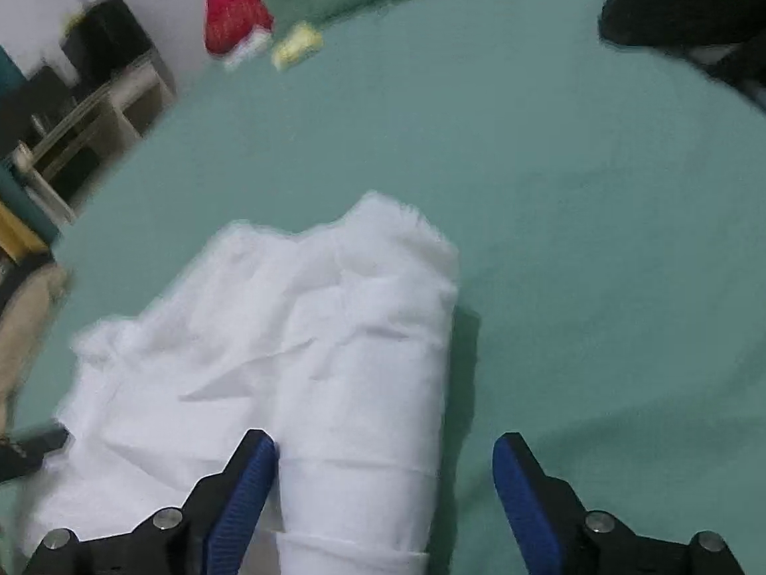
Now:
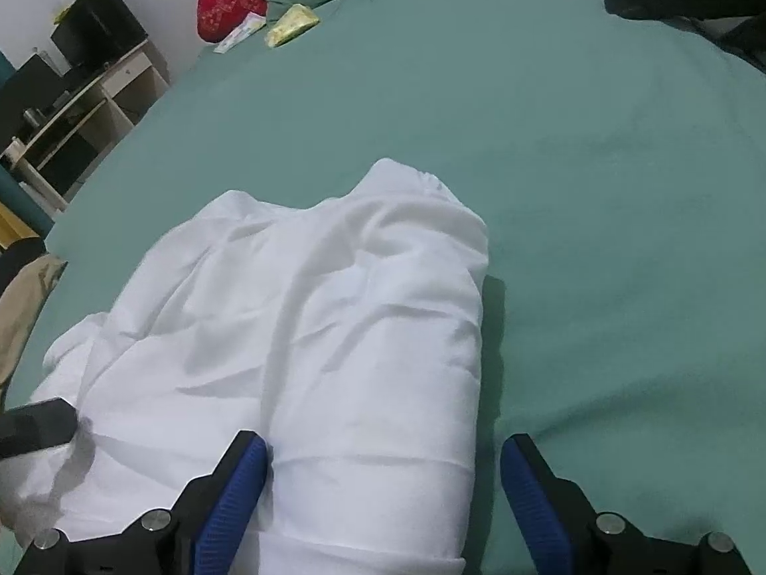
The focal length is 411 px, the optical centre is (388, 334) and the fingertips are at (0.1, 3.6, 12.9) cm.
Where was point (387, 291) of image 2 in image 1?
[365, 312]
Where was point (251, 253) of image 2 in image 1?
[247, 276]
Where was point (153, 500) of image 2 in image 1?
[162, 500]
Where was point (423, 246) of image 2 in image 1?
[399, 272]
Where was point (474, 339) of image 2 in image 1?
[440, 359]
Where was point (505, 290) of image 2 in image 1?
[480, 319]
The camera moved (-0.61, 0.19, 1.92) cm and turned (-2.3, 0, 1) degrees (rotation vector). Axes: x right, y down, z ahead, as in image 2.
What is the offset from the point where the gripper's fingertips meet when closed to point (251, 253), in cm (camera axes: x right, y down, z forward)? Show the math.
Match in image 1: (247, 276)
Lens distortion: too large to triangulate
Depth ≈ 15.6 cm
Right of the camera ≈ -5.5 cm
Down from the camera ≈ -3.2 cm
Offset = (right, down, depth) - fingertips = (-5.5, -3.2, 15.6) - (0.1, 3.6, 12.9) = (-5.6, -6.8, 2.7) cm
Between the fingers? no
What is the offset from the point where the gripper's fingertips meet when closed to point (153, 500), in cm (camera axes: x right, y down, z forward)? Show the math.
Match in image 1: (162, 500)
Lens distortion: too large to triangulate
Depth ≈ 11.9 cm
Right of the camera ≈ -8.3 cm
Down from the camera ≈ 5.9 cm
Offset = (right, down, depth) - fingertips = (-8.3, 5.9, 11.9) - (0.1, 3.6, 12.9) = (-8.4, 2.3, -1.0) cm
Between the fingers? no
